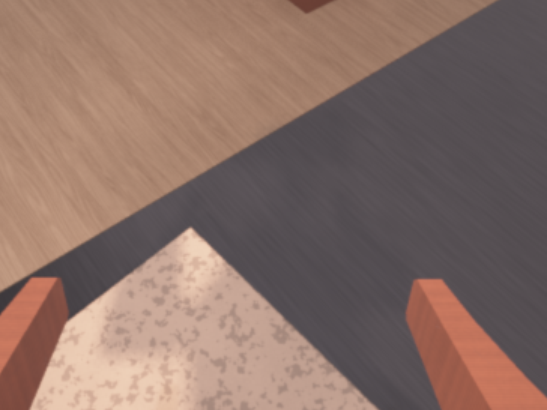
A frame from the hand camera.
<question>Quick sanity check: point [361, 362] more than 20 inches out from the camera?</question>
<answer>No</answer>
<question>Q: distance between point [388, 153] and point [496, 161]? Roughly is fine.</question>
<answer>7 centimetres</answer>
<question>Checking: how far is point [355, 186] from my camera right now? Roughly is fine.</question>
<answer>30 centimetres</answer>
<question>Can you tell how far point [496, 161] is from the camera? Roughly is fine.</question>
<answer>32 centimetres</answer>
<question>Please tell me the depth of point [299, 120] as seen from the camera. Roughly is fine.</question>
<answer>33 centimetres</answer>
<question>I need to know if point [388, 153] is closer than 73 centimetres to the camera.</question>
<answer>Yes</answer>
